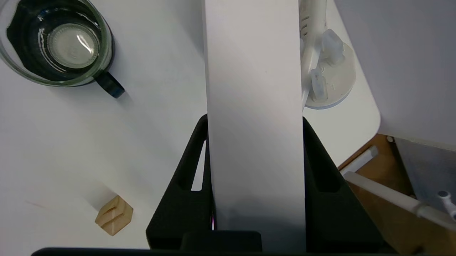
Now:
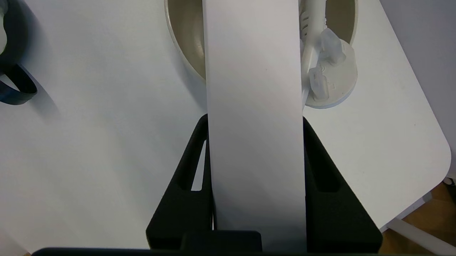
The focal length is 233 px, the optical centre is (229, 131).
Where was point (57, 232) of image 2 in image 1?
[138, 183]
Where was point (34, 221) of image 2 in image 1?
[123, 176]
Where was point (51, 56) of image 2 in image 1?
[127, 65]
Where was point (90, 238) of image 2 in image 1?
[158, 185]
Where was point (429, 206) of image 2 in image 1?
[376, 160]
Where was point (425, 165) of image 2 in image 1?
[364, 126]
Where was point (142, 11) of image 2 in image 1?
[183, 30]
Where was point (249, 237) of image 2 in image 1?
on the gripper
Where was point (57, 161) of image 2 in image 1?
[135, 137]
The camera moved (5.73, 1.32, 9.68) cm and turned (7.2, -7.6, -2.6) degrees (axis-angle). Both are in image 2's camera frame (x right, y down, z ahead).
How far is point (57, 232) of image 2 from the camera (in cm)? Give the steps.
Same point in image 1: (138, 183)
Lens distortion: small
Without the rotation = (138, 183) rotated by (-7.2, 7.6, 2.6) degrees = (167, 208)
Parallax in x = 167 - 57 = 110 px
Pixels from centre = 167 - 229 = -62 px
Depth = (focal length × move right - pixels from centre × move ahead) / parallax = (233 × 5.73 - (-62) × 9.68) / 110 = (1335.09 - (-600.16)) / 110 = 1935.25 / 110 = 17.6 cm
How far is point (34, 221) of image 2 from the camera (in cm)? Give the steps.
Same point in image 1: (123, 176)
Lens distortion: small
Without the rotation = (123, 176) rotated by (-7.2, 7.6, 2.6) degrees = (153, 200)
Parallax in x = 153 - 34 = 119 px
Pixels from centre = 153 - 229 = -76 px
Depth = (focal length × move right - pixels from centre × move ahead) / parallax = (233 × 5.73 - (-76) × 9.68) / 119 = (1335.09 - (-735.68)) / 119 = 2070.77 / 119 = 17.4 cm
